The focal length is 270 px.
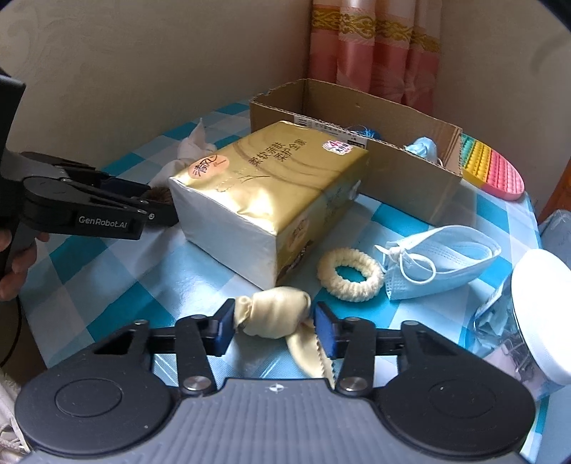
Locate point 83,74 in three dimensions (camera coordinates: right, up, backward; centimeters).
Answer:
(-23.7, 20.9, -20.6)

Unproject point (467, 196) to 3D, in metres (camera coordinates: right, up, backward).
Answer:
(0.247, 0.063, -0.275)

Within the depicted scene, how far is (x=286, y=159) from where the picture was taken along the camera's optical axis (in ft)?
0.594

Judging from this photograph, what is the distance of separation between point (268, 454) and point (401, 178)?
236 mm

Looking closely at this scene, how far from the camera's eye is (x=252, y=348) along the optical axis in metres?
0.151

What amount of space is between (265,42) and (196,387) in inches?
22.80

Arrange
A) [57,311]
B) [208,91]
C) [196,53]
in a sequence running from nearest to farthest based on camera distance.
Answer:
[57,311], [196,53], [208,91]

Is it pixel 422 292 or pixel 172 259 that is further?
pixel 172 259

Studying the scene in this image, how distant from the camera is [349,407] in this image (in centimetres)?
4.8

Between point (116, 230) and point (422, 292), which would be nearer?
point (116, 230)

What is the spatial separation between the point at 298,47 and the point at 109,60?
456mm

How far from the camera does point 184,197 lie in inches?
6.69

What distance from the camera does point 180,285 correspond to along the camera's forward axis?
18.1cm

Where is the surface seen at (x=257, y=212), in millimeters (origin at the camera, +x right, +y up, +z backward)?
(-11, 18, -145)

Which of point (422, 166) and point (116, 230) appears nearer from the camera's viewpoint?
point (116, 230)

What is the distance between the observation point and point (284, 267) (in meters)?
0.164

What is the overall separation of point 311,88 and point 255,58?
0.200m

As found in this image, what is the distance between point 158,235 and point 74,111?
0.217m

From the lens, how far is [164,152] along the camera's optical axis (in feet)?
1.045

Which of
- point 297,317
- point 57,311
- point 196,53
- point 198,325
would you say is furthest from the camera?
point 196,53

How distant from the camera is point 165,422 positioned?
0.041m

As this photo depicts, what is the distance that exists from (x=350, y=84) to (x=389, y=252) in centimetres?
45.9

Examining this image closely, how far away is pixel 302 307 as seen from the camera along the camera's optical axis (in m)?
0.134
